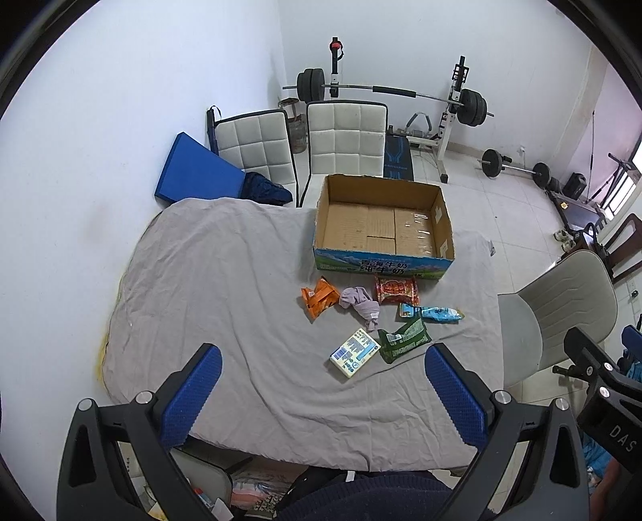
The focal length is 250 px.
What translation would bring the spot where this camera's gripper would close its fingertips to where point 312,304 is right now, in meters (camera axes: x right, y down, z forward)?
(-0.024, 0.040, 0.413)

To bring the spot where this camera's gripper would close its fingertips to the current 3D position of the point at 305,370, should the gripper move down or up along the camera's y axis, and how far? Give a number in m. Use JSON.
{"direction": "down", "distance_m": 0.177}

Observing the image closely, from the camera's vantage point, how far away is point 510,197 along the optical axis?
5.719 ft

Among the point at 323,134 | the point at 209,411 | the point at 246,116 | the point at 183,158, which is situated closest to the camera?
the point at 209,411

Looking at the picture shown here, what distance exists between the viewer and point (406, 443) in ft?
1.328

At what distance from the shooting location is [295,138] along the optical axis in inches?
76.85

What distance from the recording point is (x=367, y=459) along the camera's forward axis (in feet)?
1.286

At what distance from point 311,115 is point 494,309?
3.522 feet

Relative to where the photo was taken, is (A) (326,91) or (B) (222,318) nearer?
(B) (222,318)

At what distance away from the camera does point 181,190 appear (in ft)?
2.621

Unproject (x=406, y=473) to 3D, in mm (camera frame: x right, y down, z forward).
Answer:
(179, 435, 375)

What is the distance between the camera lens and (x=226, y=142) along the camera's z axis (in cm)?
100.1

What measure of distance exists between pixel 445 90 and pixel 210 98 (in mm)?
1852

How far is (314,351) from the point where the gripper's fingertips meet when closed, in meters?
0.414

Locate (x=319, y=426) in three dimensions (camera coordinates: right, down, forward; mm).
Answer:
(-6, 319, 436)

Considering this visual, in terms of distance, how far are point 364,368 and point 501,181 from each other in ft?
7.951

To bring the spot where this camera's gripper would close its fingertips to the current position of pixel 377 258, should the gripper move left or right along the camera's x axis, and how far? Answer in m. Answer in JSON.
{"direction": "right", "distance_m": 0.118}

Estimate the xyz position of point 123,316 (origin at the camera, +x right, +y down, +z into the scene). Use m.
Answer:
(-0.604, 0.136, 0.556)

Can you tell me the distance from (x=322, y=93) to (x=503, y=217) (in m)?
1.751

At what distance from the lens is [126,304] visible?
1.870 feet

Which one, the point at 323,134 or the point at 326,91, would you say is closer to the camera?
the point at 323,134

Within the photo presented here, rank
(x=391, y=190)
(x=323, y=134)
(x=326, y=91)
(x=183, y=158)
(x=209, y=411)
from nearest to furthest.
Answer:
(x=209, y=411)
(x=391, y=190)
(x=183, y=158)
(x=323, y=134)
(x=326, y=91)

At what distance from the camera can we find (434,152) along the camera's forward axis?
78.16 inches

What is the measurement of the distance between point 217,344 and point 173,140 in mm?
794

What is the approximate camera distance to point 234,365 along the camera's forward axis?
1.655 ft

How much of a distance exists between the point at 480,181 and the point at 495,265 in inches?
36.87
